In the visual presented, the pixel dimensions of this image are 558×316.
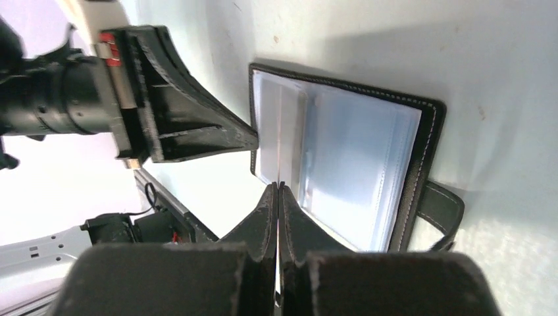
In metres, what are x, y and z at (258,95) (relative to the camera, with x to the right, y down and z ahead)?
(-0.018, -0.051, 0.230)

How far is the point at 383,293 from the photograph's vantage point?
3.0cm

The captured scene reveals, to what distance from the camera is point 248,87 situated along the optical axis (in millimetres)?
249

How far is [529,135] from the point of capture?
10.9 centimetres

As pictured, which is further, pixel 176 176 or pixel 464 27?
pixel 176 176

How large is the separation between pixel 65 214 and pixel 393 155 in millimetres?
815

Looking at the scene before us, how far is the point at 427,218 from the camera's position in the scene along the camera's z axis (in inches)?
5.87

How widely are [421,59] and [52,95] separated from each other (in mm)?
240

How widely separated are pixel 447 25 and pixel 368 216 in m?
0.110

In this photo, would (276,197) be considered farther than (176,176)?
No

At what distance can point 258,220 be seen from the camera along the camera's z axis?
0.309 feet

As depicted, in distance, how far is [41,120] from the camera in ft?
0.686

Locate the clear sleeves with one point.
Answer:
[356,171]

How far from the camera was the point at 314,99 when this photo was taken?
188 mm

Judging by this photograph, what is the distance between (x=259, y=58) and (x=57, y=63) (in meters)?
0.149

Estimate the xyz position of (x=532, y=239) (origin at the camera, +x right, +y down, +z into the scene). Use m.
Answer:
(0.104, 0.034, 0.116)

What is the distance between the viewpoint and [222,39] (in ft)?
0.864

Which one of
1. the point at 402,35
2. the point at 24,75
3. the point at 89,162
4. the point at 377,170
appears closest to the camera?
the point at 402,35
